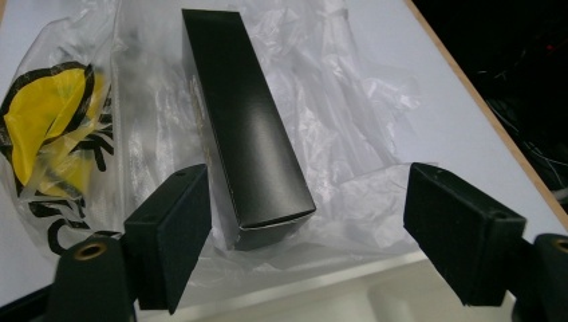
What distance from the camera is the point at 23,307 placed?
0.179 ft

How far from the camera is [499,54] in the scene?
5.278 ft

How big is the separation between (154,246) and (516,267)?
8.2 cm

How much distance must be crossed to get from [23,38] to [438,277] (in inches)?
13.81

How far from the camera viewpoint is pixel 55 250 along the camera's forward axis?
0.115 m

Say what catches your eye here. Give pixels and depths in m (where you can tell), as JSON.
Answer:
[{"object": "long black box", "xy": [248, 133], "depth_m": 0.185}, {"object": "white bin", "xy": [374, 287], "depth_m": 0.213}, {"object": "crumpled clear plastic bag", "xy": [348, 101]}]

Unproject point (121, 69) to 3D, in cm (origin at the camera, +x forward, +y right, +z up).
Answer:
(19.0, -10.7, 6.0)

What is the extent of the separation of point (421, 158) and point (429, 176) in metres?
0.237

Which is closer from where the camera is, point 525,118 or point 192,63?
point 192,63

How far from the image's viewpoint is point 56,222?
0.119 meters

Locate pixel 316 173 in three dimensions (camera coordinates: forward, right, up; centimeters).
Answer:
(23.1, 2.6, -1.0)

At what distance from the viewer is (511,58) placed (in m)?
1.637

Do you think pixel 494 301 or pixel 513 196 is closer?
pixel 494 301

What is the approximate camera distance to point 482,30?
161.8 cm

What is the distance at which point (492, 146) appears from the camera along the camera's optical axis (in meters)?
0.351

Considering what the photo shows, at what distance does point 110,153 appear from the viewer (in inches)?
7.51

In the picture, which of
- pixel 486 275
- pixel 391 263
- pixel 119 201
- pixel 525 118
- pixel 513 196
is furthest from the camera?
pixel 525 118

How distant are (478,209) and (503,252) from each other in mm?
11
